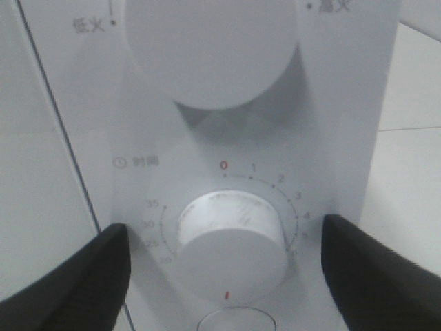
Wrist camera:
Query: Ignore everything else; how wide is the white timer knob located at <231, 249>?
A: 3.4 cm B: 0.7 cm C: 1.2 cm D: 2.1 cm
Result: A
Query: Depth estimate for the white timer knob located at <231, 249>, please.
A: 10.6 cm B: 22.3 cm
Result: A
